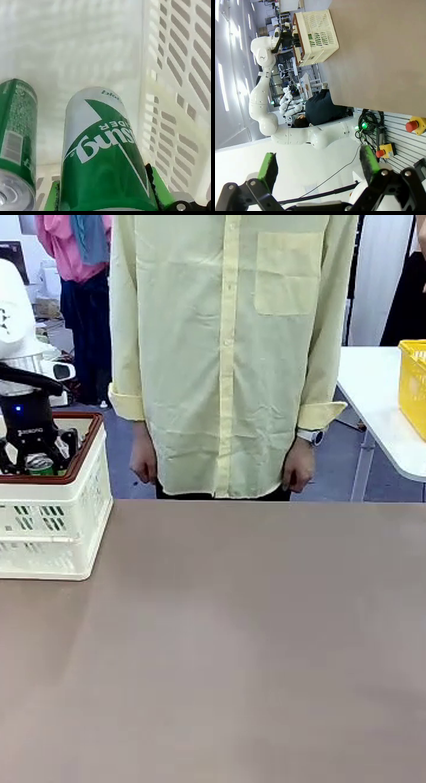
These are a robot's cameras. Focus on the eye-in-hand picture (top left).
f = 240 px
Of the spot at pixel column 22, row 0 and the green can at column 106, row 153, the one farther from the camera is the spot at pixel column 22, row 0.
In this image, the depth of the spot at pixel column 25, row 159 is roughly six inches.
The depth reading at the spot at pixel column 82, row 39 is nine inches.
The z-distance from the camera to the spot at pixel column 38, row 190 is ten inches.
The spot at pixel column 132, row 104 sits eleven inches from the camera.
